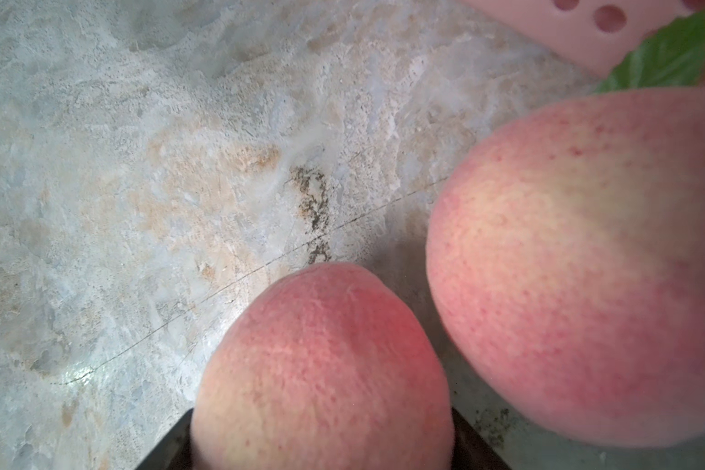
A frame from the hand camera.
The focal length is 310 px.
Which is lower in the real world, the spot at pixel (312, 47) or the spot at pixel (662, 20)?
The one that's lower is the spot at pixel (312, 47).
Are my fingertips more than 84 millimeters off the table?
no
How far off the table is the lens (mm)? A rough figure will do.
The camera is 132 millimeters above the table.
